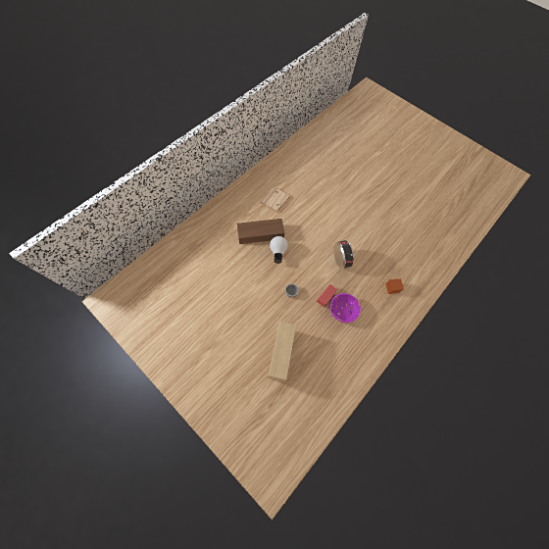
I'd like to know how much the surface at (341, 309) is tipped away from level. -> 1 deg
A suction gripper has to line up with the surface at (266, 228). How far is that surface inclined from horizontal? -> 0 deg
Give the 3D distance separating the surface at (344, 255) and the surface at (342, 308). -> 16 centimeters
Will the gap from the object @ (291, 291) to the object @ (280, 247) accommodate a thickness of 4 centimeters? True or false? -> True
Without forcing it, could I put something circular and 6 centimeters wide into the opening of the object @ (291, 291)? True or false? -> False
